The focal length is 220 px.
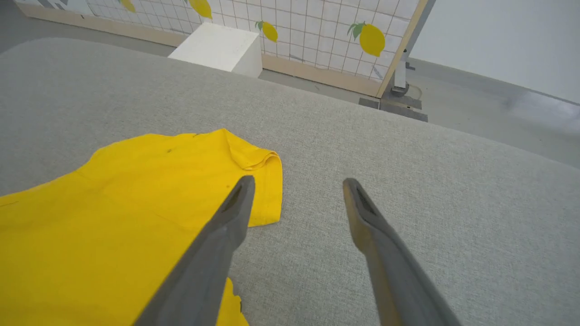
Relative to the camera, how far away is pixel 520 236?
0.725 feet

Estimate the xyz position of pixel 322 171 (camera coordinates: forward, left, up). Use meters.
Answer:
(0.245, -0.035, -0.010)

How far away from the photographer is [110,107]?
0.920ft

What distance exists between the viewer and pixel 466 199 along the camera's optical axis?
0.238 m

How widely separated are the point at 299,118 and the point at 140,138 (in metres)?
0.186

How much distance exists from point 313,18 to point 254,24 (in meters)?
0.204

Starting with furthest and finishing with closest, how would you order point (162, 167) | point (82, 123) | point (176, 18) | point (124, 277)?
point (176, 18), point (82, 123), point (162, 167), point (124, 277)

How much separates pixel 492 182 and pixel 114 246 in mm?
395

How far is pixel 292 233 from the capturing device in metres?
0.207

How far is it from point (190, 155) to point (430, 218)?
0.826 ft

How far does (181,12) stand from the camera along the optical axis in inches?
30.96

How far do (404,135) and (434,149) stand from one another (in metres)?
0.039

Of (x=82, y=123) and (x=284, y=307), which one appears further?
(x=82, y=123)

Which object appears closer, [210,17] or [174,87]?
[174,87]

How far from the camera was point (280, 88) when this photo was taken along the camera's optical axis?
329 millimetres

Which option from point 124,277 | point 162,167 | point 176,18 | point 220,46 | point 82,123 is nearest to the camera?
point 124,277

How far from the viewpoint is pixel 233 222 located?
3.07 inches

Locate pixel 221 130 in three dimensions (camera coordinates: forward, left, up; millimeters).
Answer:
(246, 76, 35)

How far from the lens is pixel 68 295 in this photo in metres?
0.166

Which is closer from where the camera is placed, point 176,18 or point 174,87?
point 174,87

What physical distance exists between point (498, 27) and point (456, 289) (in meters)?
0.882

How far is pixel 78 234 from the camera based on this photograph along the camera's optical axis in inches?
7.37

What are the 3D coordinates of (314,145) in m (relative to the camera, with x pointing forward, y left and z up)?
(0.264, -0.029, 0.019)
